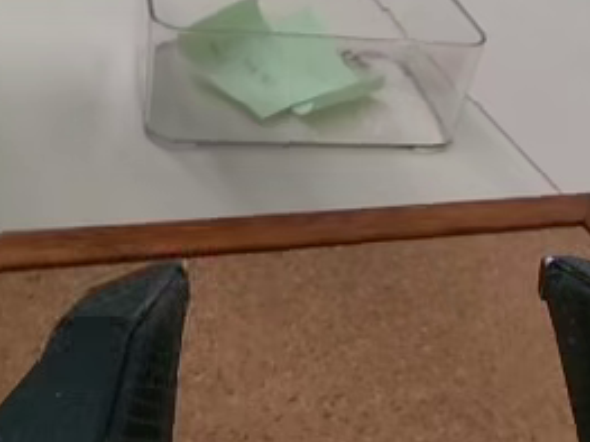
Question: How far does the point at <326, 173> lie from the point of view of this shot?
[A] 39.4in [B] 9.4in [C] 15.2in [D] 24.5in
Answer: C

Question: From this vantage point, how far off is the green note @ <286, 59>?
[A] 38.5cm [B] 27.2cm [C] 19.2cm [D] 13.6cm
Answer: A

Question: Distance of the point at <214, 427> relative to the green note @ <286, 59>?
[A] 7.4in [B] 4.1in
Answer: A

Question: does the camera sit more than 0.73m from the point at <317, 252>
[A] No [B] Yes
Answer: A

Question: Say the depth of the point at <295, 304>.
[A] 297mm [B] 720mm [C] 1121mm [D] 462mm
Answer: A

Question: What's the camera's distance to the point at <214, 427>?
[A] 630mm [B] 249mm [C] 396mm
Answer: B

